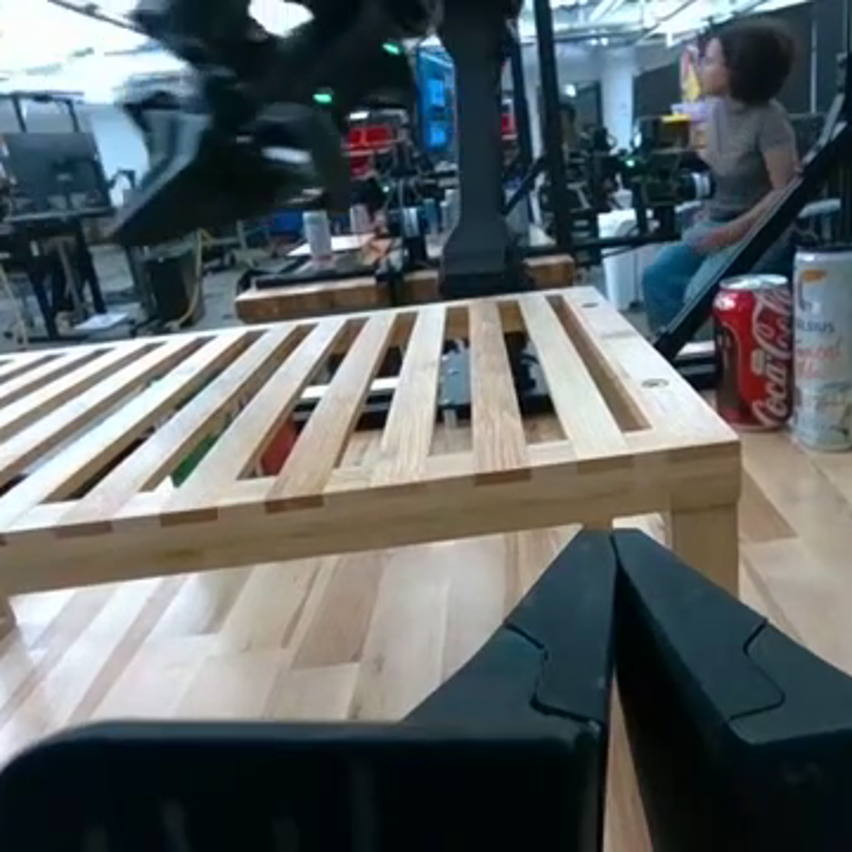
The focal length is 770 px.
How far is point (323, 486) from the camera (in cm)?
20.3
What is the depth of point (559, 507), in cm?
20.6
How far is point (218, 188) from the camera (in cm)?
41.2
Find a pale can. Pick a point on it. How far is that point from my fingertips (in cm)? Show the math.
Where the fingertips would meet: pixel (615, 567), depth ≈ 11.0 cm
Pale can: pixel (836, 285), depth ≈ 56.0 cm
Forward = object depth − fingertip depth = 56.0 − 11.0 = 45.0 cm
Right of the fingertips ≈ 20.4 cm
Down from the fingertips ≈ -12.7 cm
Straight-line distance = √(forward² + right² + down²) = √(45.0² + 20.4² + (-12.7)²) = 51.0 cm
